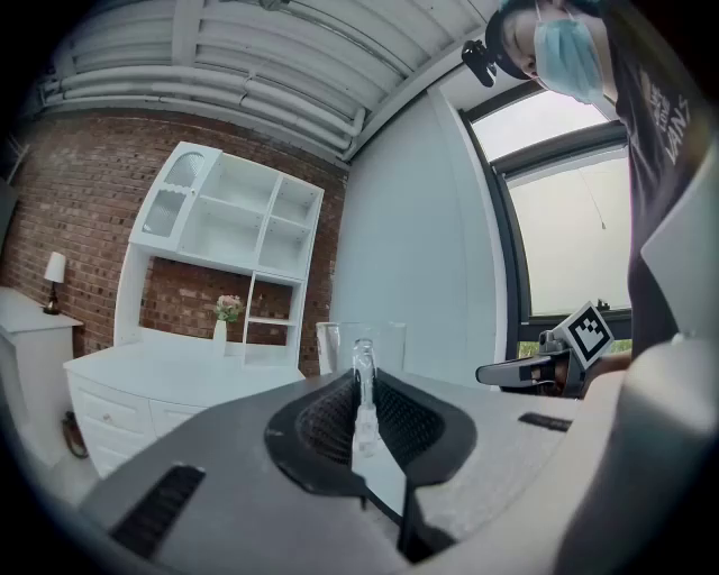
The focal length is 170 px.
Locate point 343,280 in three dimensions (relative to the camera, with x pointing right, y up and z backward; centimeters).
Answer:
(-13.3, 4.9, -127.4)

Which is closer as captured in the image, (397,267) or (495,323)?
(495,323)

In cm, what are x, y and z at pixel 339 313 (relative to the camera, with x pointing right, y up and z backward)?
(-15.3, -19.9, -122.3)

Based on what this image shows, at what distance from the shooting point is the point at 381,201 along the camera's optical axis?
3.498 ft

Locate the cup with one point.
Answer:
[362, 341]

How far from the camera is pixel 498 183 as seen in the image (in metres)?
0.67

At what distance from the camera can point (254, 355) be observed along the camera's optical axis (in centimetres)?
90.2

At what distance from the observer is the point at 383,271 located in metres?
0.93

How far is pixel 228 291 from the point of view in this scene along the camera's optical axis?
37.56 inches

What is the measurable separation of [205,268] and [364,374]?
1.28 meters

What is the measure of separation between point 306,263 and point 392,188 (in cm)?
72.8

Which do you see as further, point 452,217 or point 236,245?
point 236,245

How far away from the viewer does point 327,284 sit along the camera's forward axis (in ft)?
4.57

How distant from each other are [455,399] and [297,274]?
977 millimetres

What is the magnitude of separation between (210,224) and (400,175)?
4.127 ft

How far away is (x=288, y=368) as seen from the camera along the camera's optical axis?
2.751ft

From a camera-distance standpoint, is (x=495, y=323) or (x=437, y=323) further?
(x=437, y=323)

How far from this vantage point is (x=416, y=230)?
78.5cm
